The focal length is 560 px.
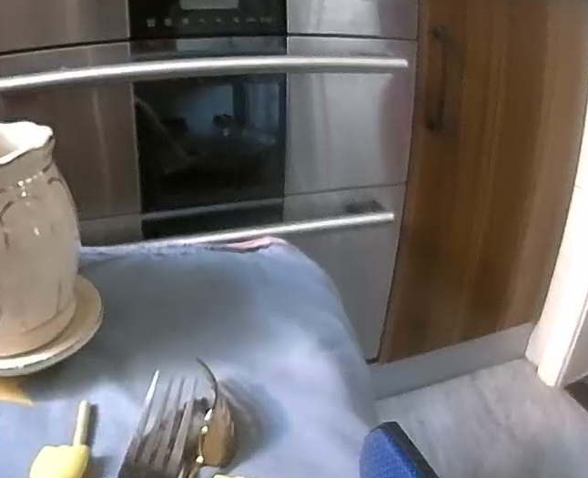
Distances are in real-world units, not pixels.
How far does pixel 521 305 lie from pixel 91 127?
2.940 feet

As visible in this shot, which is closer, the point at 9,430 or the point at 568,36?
the point at 9,430

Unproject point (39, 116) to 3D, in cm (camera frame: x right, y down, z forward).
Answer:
(-27.4, -14.0, 56.4)

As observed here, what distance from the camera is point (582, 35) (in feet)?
2.903

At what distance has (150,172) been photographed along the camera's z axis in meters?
0.651

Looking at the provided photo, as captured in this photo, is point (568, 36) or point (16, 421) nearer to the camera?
point (16, 421)

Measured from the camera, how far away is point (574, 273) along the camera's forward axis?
1035mm

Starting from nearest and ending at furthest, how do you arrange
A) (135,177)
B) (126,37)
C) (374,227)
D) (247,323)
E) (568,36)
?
(247,323)
(126,37)
(135,177)
(374,227)
(568,36)

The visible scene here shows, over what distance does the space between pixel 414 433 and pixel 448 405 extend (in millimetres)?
112

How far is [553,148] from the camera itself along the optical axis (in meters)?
0.952

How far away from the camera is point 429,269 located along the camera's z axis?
3.018ft

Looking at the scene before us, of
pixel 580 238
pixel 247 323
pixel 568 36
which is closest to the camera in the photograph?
pixel 247 323

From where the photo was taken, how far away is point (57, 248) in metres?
0.239

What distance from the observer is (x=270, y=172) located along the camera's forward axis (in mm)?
721

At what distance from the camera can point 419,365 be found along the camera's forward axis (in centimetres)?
102.4

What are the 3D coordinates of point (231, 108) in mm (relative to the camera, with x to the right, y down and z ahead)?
(-70, -156, 661)

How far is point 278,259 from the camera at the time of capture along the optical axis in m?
0.381

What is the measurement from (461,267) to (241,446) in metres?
0.795

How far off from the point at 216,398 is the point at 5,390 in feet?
0.357

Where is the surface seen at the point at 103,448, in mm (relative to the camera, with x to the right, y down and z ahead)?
(-79, 90, 219)

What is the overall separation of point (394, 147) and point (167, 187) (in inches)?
12.93

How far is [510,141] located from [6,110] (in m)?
0.760

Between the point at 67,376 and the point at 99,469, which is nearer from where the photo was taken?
the point at 99,469
